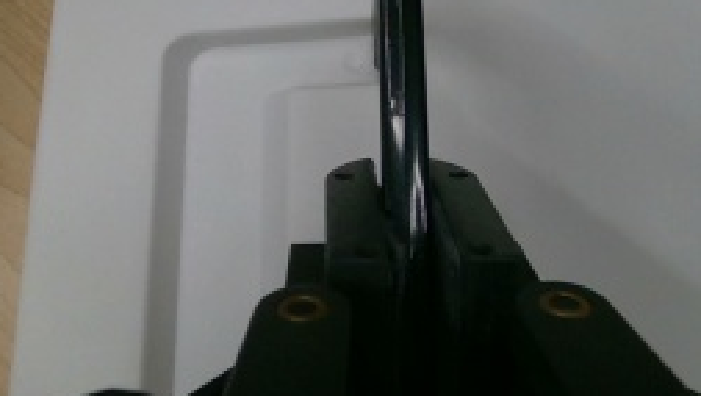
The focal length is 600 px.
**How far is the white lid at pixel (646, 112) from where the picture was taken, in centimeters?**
12.4 centimeters.

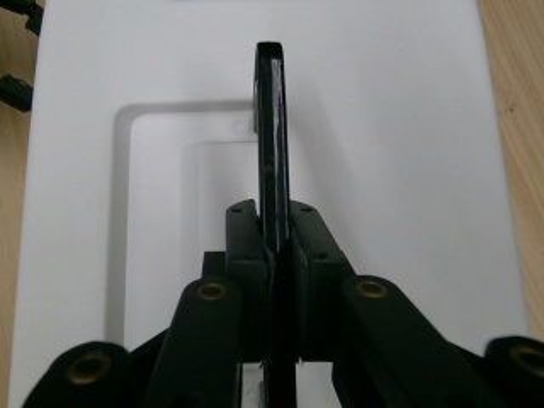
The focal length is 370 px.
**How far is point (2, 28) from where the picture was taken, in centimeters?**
30.2 centimeters.

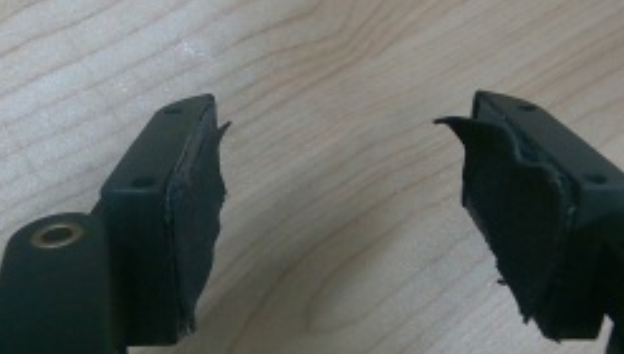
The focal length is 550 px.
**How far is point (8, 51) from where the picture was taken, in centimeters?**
12.7 centimeters.

